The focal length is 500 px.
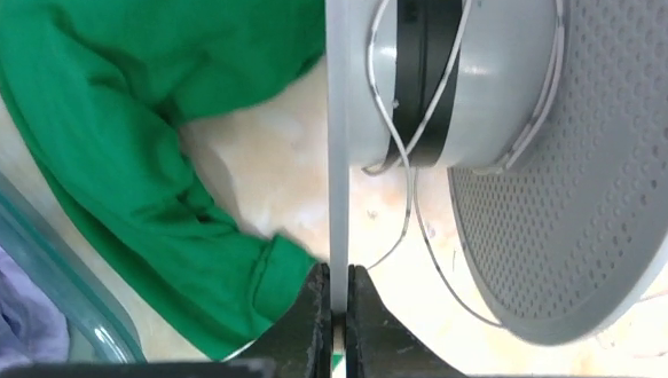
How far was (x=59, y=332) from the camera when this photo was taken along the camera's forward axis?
28.6cm

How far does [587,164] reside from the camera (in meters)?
0.134

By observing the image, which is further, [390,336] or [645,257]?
[645,257]

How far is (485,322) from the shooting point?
1.030 feet

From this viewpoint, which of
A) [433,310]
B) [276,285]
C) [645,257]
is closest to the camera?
[645,257]

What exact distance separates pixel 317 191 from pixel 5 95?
6.86 inches

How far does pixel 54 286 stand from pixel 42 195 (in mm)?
97

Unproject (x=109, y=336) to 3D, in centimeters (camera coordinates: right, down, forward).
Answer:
(-10.0, 6.5, 21.7)

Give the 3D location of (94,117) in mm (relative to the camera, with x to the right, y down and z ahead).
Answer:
(-106, -31, 221)

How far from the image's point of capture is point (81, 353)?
0.295 meters

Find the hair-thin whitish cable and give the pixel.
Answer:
[378, 87]

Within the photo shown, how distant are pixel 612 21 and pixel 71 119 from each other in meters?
0.216

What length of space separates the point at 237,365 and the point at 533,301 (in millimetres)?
140

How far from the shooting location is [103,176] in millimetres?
227

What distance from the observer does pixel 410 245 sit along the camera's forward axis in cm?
30.9

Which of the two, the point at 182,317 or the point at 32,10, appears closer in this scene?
the point at 32,10

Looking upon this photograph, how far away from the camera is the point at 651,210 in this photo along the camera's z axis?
0.367ft

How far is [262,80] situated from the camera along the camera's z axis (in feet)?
0.881
